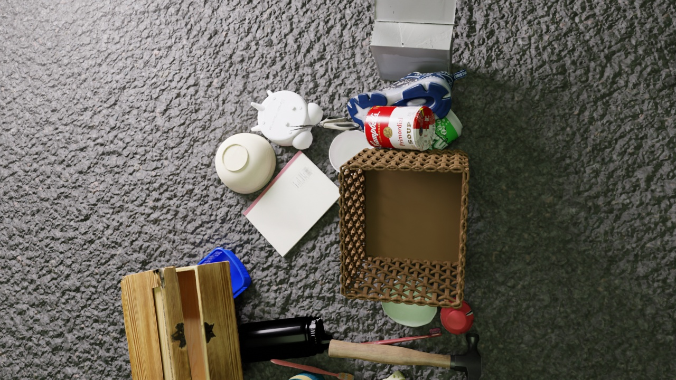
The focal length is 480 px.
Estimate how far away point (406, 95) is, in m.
1.010
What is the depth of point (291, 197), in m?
1.134
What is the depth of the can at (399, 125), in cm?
97.6
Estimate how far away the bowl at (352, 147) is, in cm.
110.7
